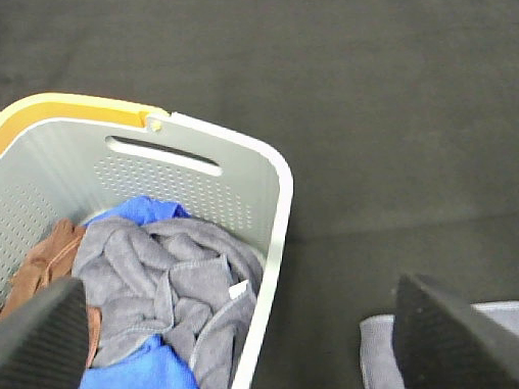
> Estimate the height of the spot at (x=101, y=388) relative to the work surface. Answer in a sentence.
Its height is 59 mm.
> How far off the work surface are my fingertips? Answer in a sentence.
I'd estimate 404 mm.
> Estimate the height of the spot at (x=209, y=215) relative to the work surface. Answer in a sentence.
It's 50 mm up.
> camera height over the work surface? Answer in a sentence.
It's 523 mm up.
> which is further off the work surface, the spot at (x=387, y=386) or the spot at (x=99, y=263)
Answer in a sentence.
It's the spot at (x=99, y=263).
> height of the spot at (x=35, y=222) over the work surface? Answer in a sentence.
It's 79 mm up.
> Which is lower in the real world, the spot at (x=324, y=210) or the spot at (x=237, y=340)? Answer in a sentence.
The spot at (x=324, y=210) is lower.
